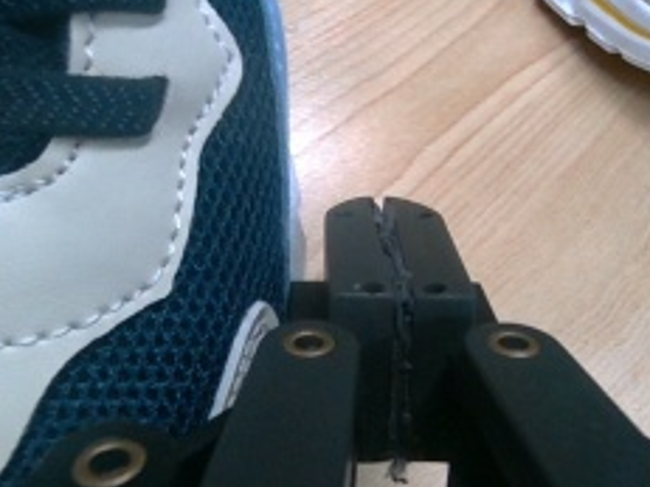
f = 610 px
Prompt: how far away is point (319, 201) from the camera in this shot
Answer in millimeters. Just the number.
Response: 139

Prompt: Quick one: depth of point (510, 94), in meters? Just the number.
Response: 0.171

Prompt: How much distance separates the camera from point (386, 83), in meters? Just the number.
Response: 0.159

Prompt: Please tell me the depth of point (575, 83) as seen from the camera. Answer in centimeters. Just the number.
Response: 18.1

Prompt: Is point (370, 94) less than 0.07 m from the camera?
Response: Nope.

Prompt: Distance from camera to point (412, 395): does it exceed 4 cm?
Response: Yep.

